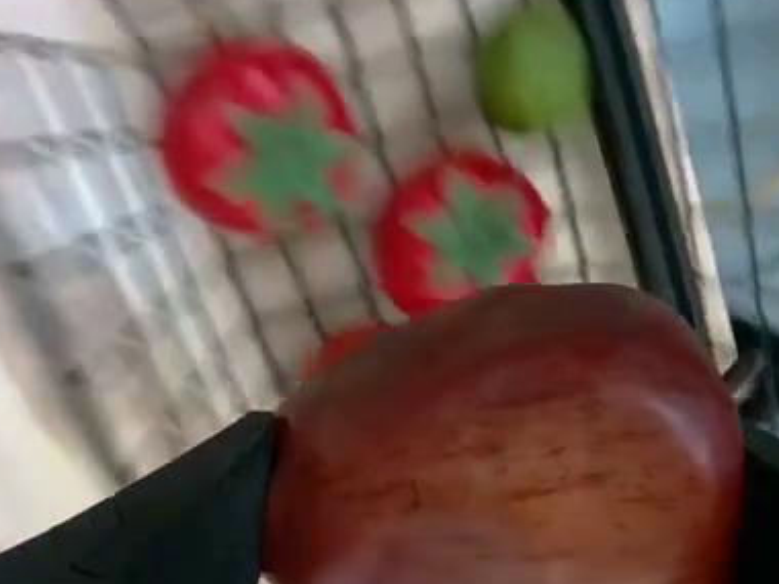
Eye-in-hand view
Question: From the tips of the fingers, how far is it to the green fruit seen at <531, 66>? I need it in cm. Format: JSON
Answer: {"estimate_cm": 18.8}

